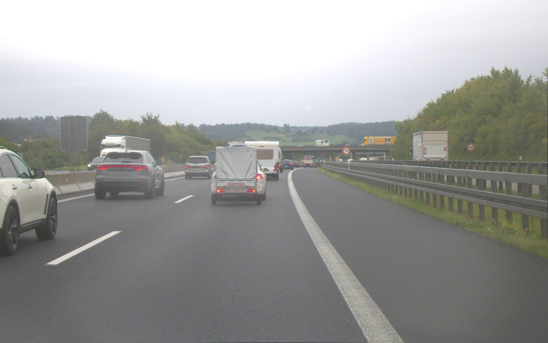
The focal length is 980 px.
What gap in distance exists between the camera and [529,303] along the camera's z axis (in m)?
10.3

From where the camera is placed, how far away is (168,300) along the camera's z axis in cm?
1030

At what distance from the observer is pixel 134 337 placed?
8303 millimetres

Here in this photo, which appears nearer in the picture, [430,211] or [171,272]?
[171,272]

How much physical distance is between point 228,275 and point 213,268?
0.60 meters

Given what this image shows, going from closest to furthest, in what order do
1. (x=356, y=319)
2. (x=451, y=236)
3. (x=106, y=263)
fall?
(x=356, y=319) < (x=106, y=263) < (x=451, y=236)

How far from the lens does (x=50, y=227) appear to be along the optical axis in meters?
16.7

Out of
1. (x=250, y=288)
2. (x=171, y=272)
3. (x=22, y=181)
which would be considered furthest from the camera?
(x=22, y=181)

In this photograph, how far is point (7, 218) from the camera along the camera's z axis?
1402 cm

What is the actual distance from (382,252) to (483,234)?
4585mm

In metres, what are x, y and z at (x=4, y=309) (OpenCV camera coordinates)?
(-2.65, 1.39, 9.69)

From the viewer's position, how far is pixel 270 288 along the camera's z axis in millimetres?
11124

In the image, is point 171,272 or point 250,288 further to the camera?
point 171,272

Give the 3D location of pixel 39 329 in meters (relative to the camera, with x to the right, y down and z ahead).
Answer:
(-2.04, 1.41, 8.57)

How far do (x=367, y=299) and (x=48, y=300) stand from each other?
3.36 m

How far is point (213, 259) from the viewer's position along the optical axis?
14.5 meters

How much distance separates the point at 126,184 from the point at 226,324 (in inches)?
967

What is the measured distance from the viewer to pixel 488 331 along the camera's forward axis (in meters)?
8.36

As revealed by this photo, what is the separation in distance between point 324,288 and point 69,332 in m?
3.68

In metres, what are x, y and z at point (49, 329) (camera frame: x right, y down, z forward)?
(-1.97, 1.42, 8.67)

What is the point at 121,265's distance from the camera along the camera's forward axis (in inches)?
524

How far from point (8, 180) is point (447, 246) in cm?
726

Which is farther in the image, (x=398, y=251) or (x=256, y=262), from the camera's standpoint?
(x=398, y=251)
